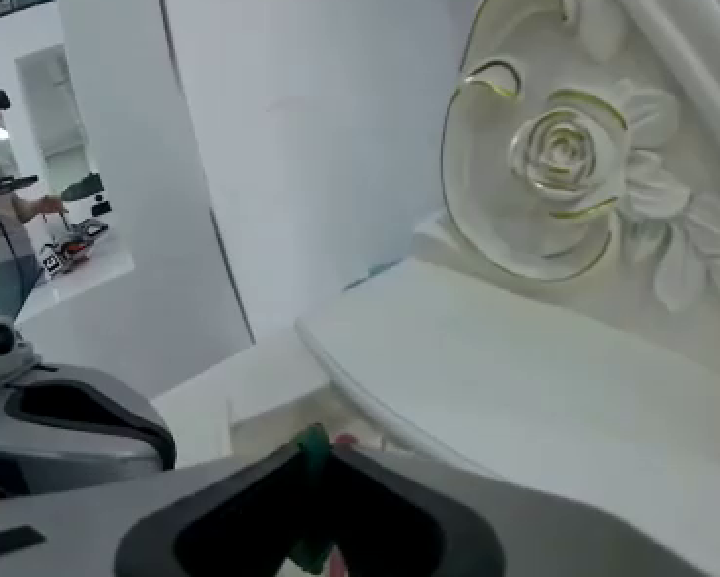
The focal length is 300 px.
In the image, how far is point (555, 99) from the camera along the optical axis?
0.130m

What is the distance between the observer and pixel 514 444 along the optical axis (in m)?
0.110

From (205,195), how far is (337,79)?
0.570m

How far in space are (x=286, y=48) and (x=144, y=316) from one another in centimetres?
73.1

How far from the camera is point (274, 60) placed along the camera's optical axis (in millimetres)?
327

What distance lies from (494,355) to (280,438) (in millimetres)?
139

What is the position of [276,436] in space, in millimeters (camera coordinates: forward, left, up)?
(173, 52, -95)

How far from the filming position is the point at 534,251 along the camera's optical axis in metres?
0.181

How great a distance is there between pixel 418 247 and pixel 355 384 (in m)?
0.142

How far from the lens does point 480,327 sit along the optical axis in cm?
17.8

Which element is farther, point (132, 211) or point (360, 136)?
point (132, 211)

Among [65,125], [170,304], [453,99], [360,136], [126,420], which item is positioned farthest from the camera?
[65,125]

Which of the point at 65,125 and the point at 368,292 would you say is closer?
the point at 368,292

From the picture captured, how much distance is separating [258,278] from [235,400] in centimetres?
54.1

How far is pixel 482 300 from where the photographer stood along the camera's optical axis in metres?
0.205

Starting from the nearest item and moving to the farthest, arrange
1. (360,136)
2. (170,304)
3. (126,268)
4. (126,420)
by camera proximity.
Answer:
(126,420) < (360,136) < (126,268) < (170,304)

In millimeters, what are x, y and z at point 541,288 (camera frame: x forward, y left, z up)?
(184, -120, 0)

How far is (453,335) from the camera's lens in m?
0.173

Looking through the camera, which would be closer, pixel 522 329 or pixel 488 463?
pixel 488 463

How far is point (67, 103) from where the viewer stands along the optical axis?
1990 mm

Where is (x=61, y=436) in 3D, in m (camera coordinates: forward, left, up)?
(0.077, 0.118, -0.060)

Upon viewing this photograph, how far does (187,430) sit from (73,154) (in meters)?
3.973

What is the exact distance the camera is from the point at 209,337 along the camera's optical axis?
83.5 centimetres
